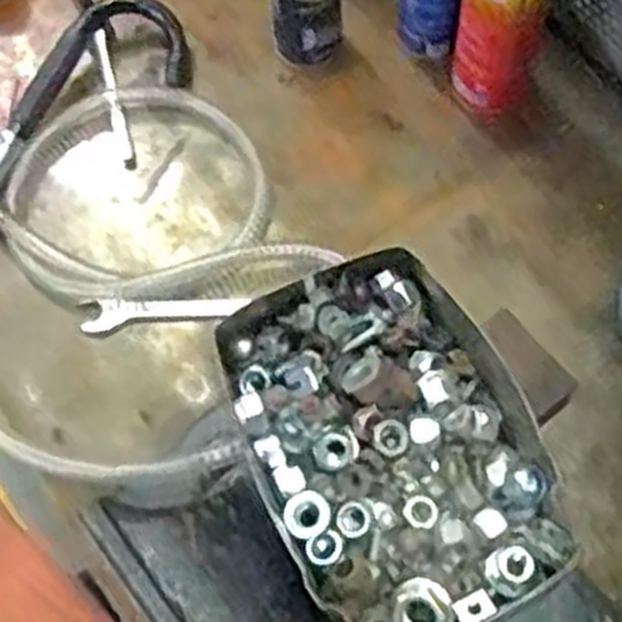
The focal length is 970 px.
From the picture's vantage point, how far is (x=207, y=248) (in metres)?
0.813

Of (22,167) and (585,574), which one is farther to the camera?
(22,167)

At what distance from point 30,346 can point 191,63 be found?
1.006 feet

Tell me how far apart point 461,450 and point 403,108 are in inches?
17.73

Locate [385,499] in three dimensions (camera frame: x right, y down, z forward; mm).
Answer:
(38, 96, 503)

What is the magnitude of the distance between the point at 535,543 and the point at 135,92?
56.7 centimetres

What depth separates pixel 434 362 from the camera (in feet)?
1.677

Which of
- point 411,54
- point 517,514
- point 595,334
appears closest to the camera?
point 517,514

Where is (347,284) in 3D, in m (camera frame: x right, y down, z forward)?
(0.020, -0.014, 0.522)

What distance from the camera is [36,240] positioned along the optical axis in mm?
808

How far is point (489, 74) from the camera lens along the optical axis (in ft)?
2.742

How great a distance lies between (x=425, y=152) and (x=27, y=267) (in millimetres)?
356

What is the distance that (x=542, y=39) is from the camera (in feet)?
2.668

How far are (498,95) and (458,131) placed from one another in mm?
47

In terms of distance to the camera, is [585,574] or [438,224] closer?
[585,574]

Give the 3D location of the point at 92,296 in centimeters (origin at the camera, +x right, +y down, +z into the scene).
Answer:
(-18.0, -1.2, 80.2)

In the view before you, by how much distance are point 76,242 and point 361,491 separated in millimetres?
430

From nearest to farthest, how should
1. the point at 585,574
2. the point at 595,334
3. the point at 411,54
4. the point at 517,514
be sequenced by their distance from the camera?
1. the point at 517,514
2. the point at 585,574
3. the point at 595,334
4. the point at 411,54

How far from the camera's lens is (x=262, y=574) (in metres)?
0.519

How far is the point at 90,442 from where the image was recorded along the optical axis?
30.07 inches

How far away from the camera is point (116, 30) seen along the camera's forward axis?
905 millimetres

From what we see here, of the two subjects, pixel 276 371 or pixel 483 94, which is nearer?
pixel 276 371

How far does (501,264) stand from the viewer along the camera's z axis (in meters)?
0.803
